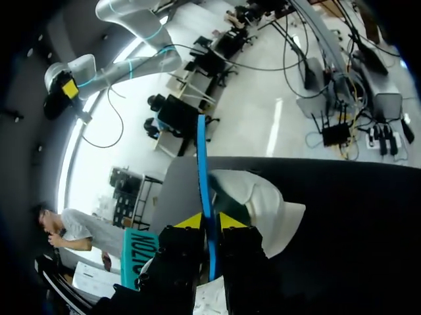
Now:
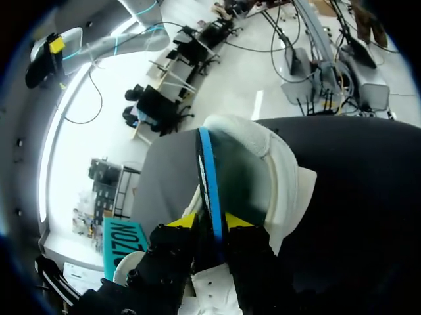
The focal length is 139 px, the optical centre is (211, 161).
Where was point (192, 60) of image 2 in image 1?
[210, 71]
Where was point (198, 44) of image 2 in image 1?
[215, 55]
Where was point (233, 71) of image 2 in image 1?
[250, 82]
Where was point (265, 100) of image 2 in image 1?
[284, 110]
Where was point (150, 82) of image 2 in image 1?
[171, 92]
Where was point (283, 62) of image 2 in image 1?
[297, 73]
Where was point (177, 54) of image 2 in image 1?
[195, 66]
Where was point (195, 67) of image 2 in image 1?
[214, 79]
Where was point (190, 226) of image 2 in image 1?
on the gripper
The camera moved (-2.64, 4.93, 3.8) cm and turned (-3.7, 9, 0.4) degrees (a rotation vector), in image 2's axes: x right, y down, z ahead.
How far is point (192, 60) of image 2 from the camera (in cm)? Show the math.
In image 1: (210, 71)
Lens distortion: too large to triangulate
Depth by eye ≈ 224.4 cm
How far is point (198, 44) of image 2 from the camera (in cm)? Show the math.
In image 1: (215, 55)
Lens distortion: too large to triangulate
Depth by eye ≈ 202.1 cm
